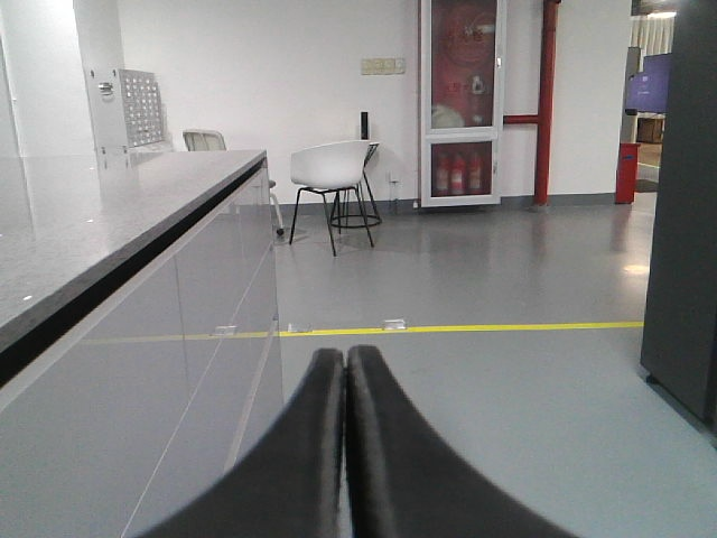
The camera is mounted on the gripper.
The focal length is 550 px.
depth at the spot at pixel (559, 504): 145 cm
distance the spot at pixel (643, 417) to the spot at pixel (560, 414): 26 cm
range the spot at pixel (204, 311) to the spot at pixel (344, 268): 276 cm
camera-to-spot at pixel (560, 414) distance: 185 cm
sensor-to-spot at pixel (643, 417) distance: 182 cm
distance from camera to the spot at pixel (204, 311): 79 cm
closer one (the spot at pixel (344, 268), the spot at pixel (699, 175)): the spot at pixel (699, 175)
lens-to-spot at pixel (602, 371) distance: 211 cm
